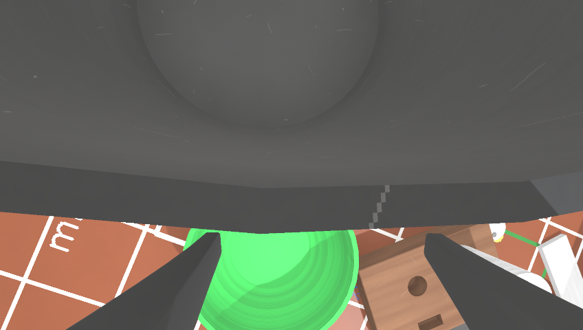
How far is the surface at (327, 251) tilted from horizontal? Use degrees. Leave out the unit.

47

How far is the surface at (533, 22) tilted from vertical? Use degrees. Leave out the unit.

4

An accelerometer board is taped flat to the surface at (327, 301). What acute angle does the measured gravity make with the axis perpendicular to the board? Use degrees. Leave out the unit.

69

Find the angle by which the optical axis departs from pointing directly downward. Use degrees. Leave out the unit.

7

